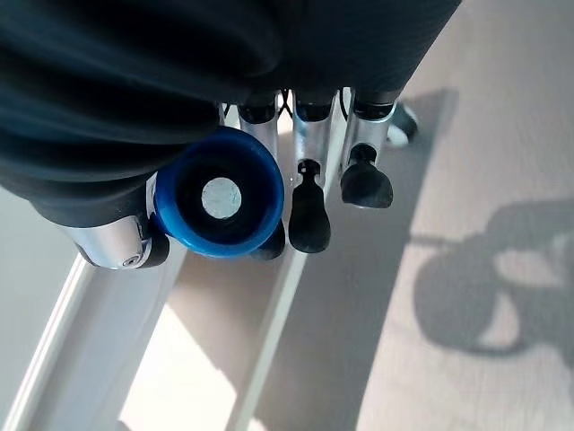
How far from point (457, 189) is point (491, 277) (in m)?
0.16

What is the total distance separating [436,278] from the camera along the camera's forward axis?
0.47 metres

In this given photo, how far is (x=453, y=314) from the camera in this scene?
43.8cm

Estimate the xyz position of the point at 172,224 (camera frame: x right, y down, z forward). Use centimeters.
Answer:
(-2.7, -0.1, 7.7)

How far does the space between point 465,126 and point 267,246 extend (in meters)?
0.59

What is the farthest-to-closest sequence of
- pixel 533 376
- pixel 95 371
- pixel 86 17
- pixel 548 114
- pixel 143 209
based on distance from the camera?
pixel 548 114
pixel 533 376
pixel 95 371
pixel 143 209
pixel 86 17

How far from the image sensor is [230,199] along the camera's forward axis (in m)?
0.08

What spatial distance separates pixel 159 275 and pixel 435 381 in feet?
1.44

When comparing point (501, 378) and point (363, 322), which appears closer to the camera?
point (501, 378)

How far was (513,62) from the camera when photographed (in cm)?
49.3

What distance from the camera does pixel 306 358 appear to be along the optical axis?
0.60 m

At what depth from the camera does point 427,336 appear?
0.45 metres

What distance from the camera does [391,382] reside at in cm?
46.9

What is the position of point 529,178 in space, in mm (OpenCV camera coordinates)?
(382, -77, 422)

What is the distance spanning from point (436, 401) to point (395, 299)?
159 millimetres

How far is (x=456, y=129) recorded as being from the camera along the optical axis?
532 millimetres

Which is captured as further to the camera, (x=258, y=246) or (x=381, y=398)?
(x=381, y=398)

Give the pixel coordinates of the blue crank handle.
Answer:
(214, 197)
